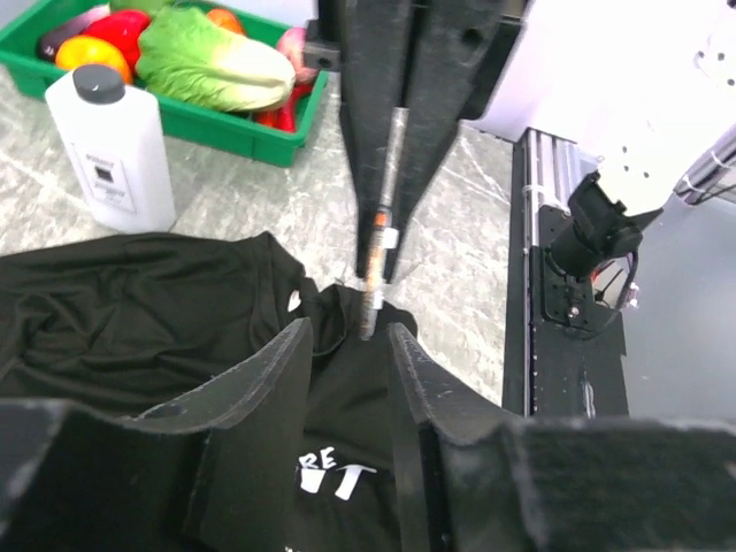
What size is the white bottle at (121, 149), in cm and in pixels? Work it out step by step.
Actual size: about 16.4 cm
Endpoints: (87, 65), (154, 230)
Size in the image = sqrt((154 - 87)^2 + (230 - 65)^2) = 178 px
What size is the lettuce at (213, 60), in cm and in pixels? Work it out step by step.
Actual size: about 17.9 cm
Endpoints: (140, 39), (293, 84)
Size in the image = sqrt((293 - 140)^2 + (84 - 39)^2) = 159 px
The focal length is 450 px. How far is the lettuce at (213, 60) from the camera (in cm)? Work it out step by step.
Depth = focal length * actual size / size in the image = 450 * 17.9 / 159 = 50.7 cm
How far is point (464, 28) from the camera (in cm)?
12.0
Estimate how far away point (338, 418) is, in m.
0.40
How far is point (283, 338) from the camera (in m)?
0.12
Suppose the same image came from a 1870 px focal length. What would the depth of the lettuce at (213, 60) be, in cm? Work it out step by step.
Depth = focal length * actual size / size in the image = 1870 * 17.9 / 159 = 210.5 cm
